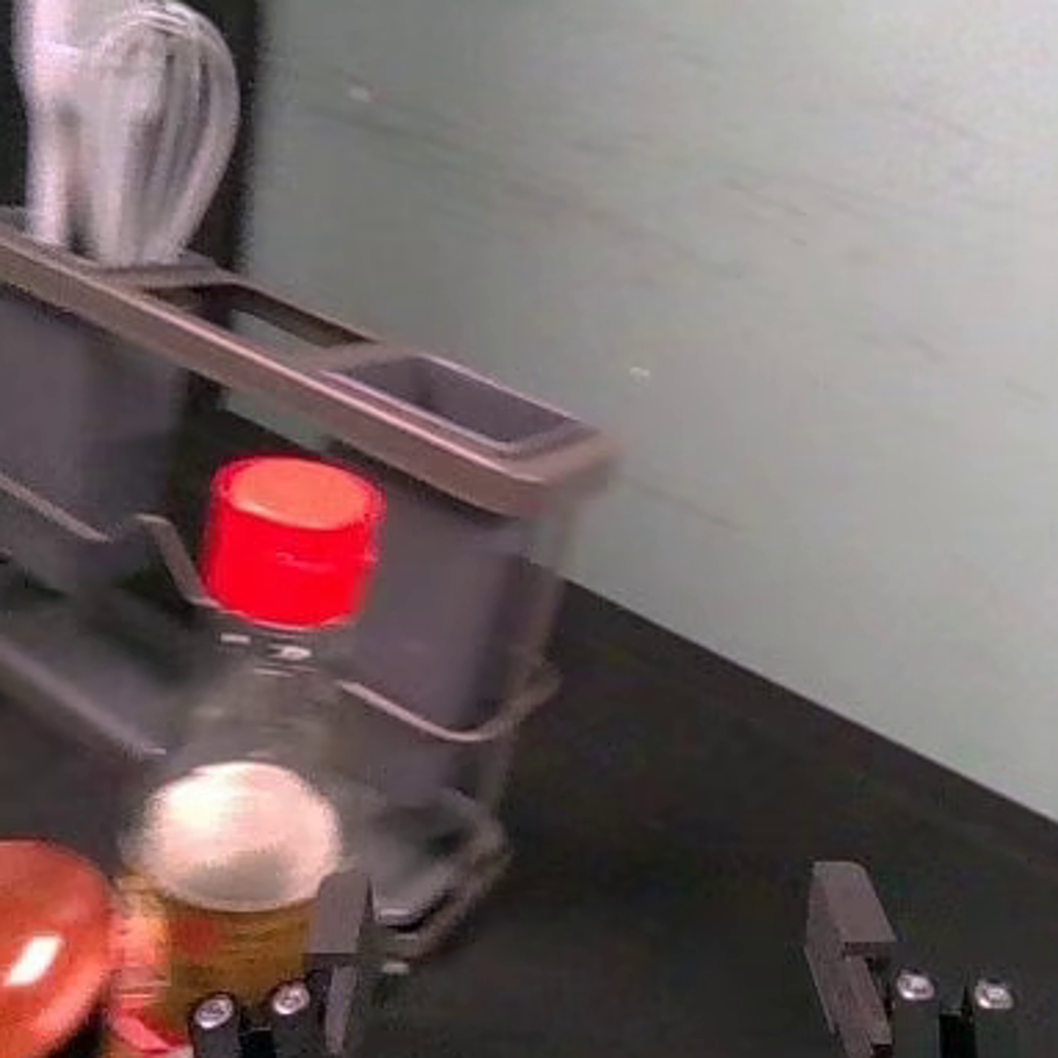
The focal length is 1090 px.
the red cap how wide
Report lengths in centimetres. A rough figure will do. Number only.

3

